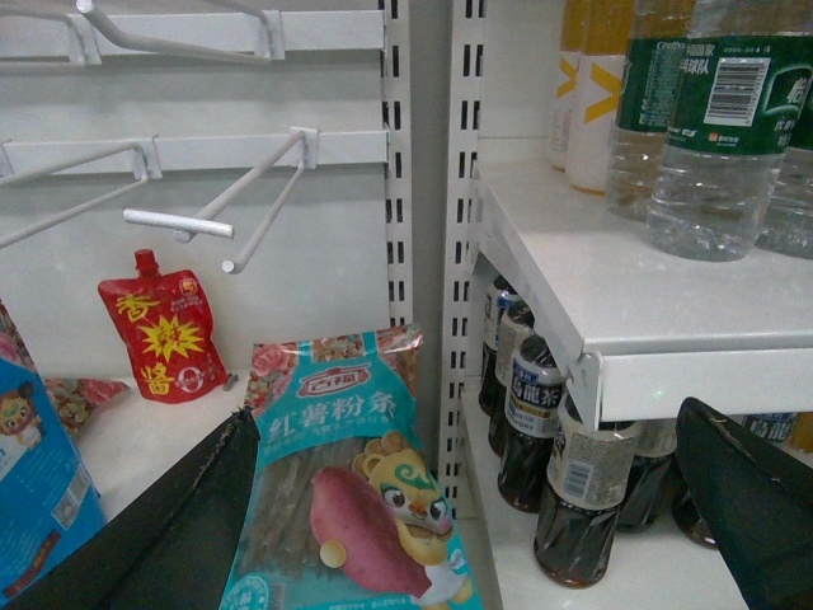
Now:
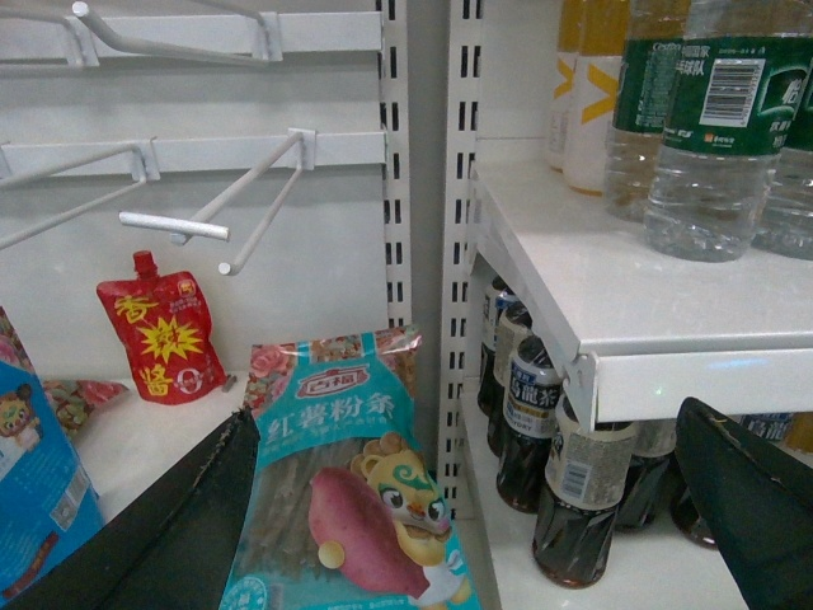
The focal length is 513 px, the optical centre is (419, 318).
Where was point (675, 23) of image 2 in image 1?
[679, 22]
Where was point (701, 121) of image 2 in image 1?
[706, 120]
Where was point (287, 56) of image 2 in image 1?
[290, 55]
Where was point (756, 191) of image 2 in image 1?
[760, 190]
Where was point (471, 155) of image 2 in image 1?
[474, 154]
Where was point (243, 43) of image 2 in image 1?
[245, 42]
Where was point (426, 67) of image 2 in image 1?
[428, 66]
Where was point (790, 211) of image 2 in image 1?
[794, 211]
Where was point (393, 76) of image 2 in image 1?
[395, 75]
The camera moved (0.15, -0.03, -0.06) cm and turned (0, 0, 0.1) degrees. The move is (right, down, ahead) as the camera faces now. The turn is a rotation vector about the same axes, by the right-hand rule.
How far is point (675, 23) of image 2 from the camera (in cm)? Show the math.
In image 1: (679, 22)
Lens distortion: small
Without the rotation = (679, 22) rotated by (0, 0, -0.1) degrees = (678, 22)
Disparity in x = 678 − 675 = 3 px, too small to triangulate
Estimated depth ≈ 30.1 cm
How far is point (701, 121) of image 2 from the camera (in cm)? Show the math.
In image 1: (706, 120)
Lens distortion: small
Without the rotation = (706, 120) rotated by (0, 0, -0.1) degrees = (706, 119)
Disparity in x = 706 − 701 = 5 px, too small to triangulate
Estimated depth ≈ 27.1 cm
